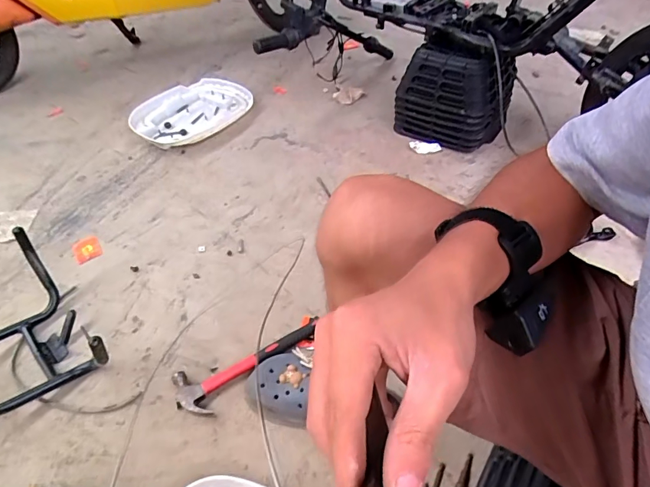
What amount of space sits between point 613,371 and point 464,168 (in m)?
0.84

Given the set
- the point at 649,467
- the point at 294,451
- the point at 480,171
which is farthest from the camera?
the point at 480,171

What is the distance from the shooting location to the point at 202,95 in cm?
137.7

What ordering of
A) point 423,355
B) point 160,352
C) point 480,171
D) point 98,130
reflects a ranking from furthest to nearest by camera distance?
point 98,130 → point 480,171 → point 160,352 → point 423,355

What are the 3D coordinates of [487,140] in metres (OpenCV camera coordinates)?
(0.456, -0.288, 1.138)

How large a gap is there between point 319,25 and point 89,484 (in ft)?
4.21

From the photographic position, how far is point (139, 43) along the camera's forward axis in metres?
1.66

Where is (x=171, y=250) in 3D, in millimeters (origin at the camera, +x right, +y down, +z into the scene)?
(-348, 15, 955)

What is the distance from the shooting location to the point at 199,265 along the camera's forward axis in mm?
915

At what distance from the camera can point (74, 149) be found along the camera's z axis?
1.24 meters

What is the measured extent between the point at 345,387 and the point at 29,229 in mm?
1107

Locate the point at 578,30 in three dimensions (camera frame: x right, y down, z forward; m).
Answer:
(1.010, -0.848, 1.609)

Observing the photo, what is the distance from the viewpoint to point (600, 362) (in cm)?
32.1

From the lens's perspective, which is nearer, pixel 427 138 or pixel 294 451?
pixel 294 451

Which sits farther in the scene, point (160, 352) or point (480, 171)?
point (480, 171)

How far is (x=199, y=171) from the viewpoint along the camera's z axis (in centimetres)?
113.6

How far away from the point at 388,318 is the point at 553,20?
92.8 cm

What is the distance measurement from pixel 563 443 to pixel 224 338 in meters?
0.60

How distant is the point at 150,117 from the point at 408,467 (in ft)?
4.35

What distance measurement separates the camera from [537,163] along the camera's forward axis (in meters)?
0.33

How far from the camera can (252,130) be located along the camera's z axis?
127.0 cm

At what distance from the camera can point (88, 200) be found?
3.531 ft
